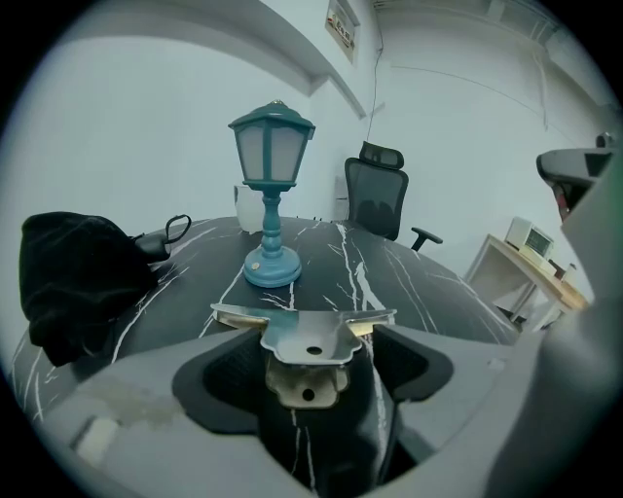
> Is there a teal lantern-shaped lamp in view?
Yes
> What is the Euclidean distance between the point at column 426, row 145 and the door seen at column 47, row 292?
No door in this image
